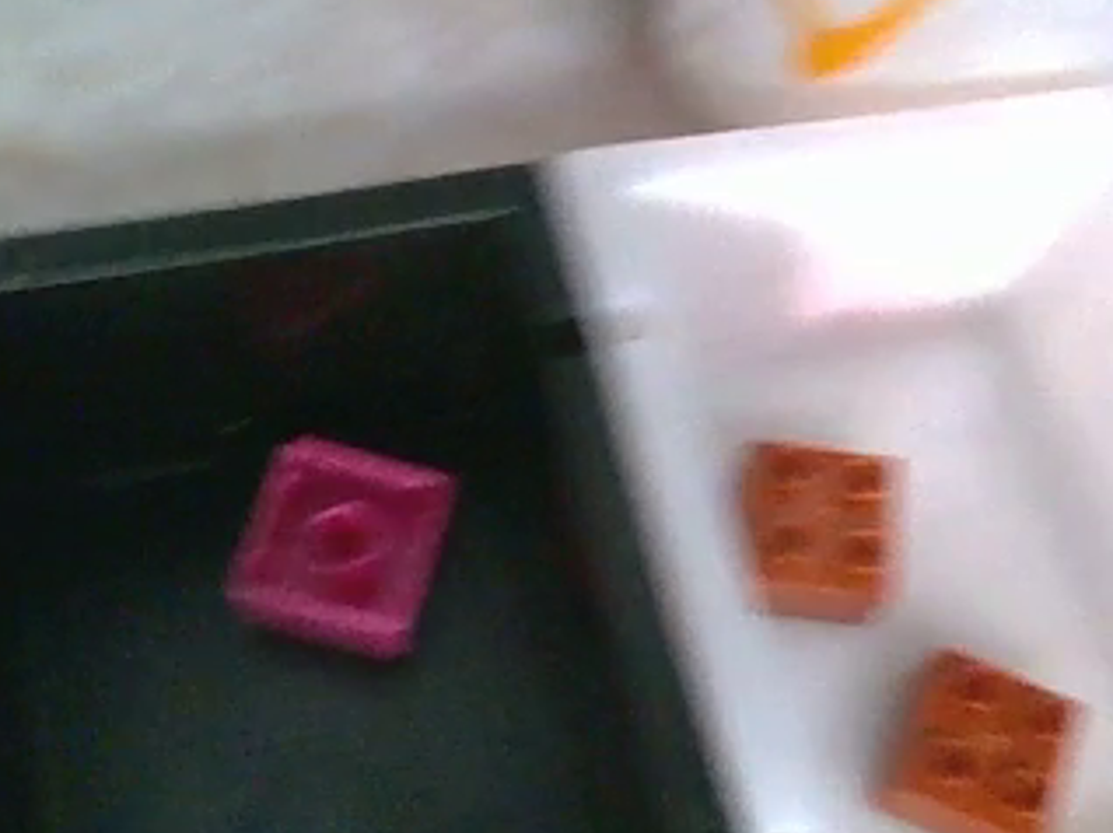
To protect a centred gripper from the black bin seen at 64,722, on which side should a bumper pad go, right or left? left
Which side edge of the image, right or left, would the legos reach if pushed sideways along the longest route out? right
